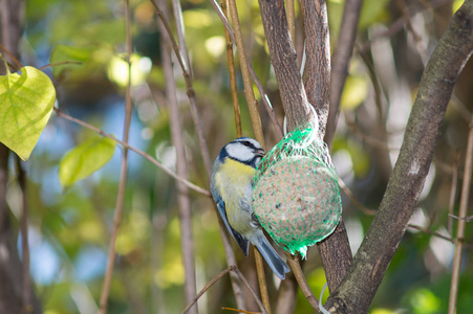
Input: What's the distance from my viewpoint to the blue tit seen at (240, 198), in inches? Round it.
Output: About 26 inches from the camera.
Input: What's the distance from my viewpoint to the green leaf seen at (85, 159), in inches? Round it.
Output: About 22 inches from the camera.
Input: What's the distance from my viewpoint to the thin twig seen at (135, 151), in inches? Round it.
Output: About 22 inches from the camera.
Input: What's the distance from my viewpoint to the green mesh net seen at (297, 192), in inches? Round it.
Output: About 20 inches from the camera.
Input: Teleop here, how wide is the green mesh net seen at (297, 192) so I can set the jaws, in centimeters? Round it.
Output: roughly 6 centimeters
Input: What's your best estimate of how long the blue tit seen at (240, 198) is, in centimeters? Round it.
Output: I'd put the blue tit seen at (240, 198) at 12 centimeters.
